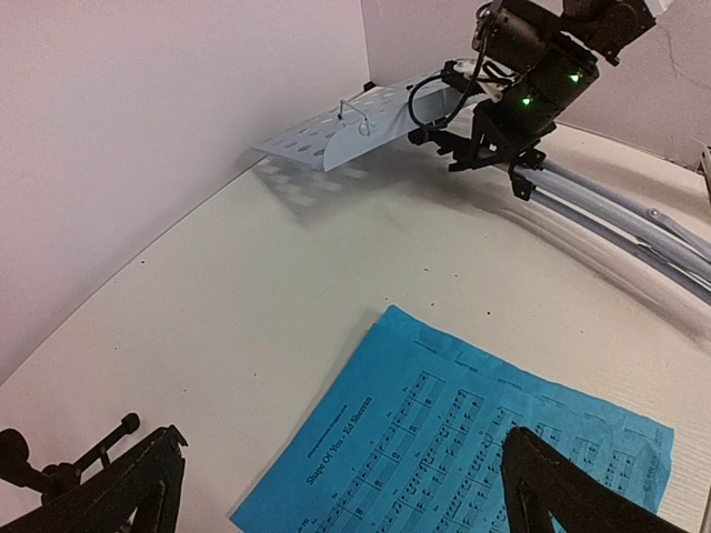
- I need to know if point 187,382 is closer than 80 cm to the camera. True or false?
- true
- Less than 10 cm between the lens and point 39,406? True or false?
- false
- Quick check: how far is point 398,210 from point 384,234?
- As the crow flies, point 398,210 to point 384,234 is 4.8 cm.
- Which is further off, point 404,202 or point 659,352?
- Between point 404,202 and point 659,352, the object deeper in the scene is point 404,202.
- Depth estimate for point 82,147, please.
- The photo places point 82,147 at a depth of 38.2 cm.
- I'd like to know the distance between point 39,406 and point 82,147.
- Measured in 3D, the distance from point 39,406 to point 82,147 is 32.3 cm.
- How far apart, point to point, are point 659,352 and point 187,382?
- Point 187,382 lies at a distance from point 659,352 of about 46.2 cm.
